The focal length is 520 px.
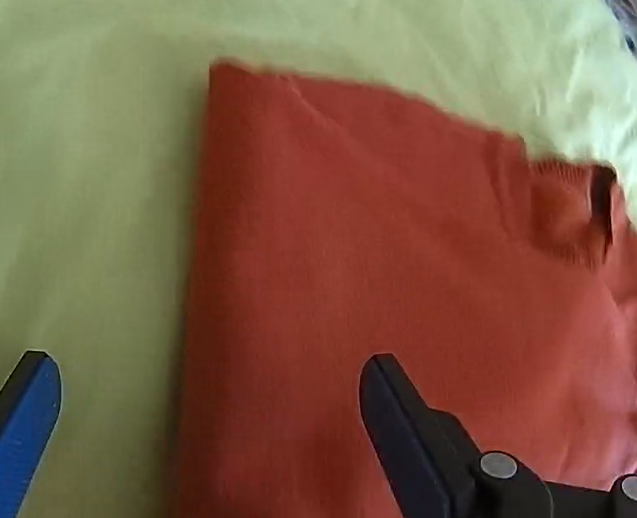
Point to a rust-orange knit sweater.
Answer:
[389, 297]

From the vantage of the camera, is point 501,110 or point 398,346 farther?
point 501,110

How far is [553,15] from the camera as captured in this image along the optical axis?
30.8cm

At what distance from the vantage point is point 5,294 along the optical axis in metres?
0.116

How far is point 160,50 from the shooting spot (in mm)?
165

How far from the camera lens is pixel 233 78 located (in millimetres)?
162

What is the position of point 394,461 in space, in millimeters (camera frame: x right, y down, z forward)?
(16, 40, 98)

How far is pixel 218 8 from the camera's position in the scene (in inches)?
7.33

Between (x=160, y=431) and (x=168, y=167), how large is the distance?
0.266ft

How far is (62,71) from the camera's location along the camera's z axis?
5.50 inches

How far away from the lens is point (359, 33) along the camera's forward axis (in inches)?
9.19

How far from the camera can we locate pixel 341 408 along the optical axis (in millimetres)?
154

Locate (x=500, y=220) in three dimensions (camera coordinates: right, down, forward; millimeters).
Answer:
(98, -19, 264)

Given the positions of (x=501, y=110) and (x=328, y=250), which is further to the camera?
(x=501, y=110)

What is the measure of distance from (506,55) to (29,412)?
0.314 m

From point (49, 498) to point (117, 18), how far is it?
155mm

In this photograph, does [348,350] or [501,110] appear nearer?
[348,350]
